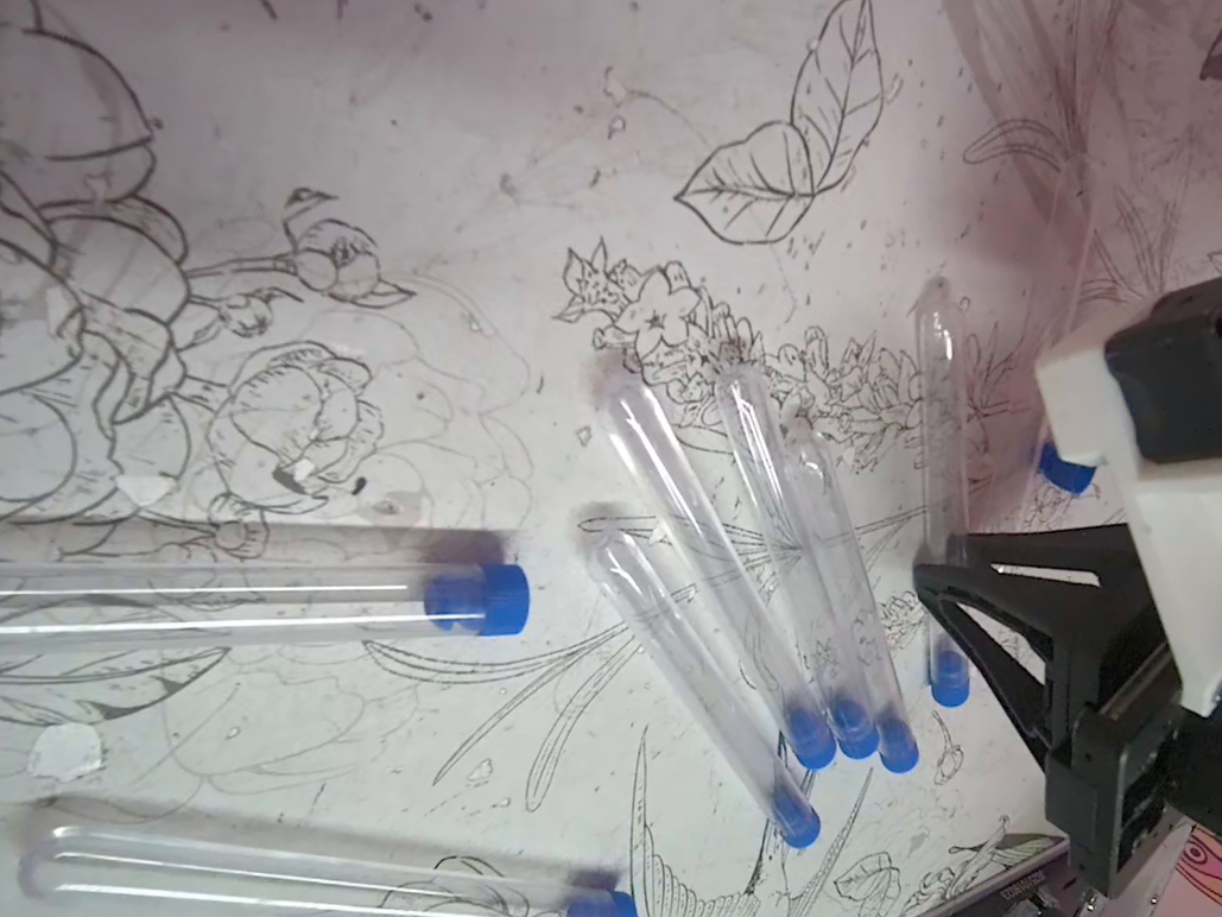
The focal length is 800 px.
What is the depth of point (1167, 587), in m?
0.191
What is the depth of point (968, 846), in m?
0.424
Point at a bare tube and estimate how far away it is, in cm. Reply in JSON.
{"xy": [89, 861], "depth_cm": 16.2}
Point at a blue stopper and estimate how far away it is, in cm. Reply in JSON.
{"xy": [603, 911], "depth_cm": 24.7}
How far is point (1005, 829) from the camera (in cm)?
44.6
